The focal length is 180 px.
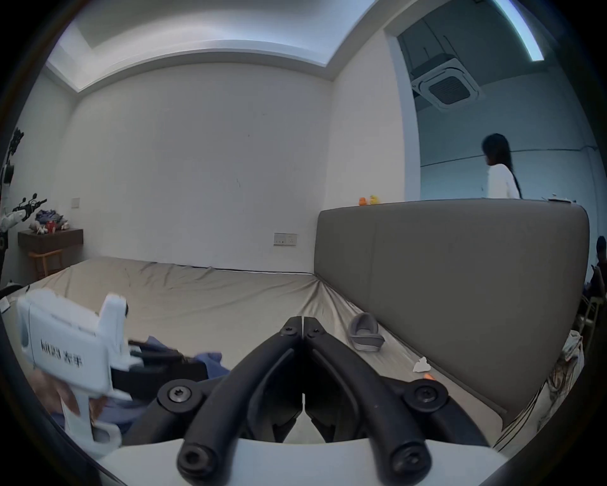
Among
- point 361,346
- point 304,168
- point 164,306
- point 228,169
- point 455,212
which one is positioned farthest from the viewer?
point 304,168

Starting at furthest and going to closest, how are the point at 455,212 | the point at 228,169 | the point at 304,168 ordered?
1. the point at 304,168
2. the point at 228,169
3. the point at 455,212

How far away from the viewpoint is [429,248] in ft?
1.48

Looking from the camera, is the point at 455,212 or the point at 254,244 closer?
the point at 455,212

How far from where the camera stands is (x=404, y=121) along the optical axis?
1.997 feet

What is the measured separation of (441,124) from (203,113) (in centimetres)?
599.0

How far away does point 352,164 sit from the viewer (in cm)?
101.8

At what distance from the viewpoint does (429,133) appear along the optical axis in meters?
3.99

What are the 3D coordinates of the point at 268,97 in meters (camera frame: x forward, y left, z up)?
(1.164, 0.290, 1.219)

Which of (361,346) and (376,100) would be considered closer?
(361,346)

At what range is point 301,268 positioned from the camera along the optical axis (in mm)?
1422

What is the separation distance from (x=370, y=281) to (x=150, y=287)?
1098 mm

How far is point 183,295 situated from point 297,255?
2.877 feet

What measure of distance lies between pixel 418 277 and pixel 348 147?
0.94 meters

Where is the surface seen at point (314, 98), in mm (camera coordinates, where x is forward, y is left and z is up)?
(1260, -94, 1288)

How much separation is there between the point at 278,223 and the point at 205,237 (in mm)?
558

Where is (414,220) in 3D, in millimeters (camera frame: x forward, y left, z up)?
(517, -365, 76)

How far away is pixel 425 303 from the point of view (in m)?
0.44

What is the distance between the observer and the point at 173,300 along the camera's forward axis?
657 mm

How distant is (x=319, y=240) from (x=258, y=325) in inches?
32.72

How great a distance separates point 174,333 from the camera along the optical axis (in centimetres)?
44.6

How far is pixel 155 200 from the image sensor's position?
41.04 inches
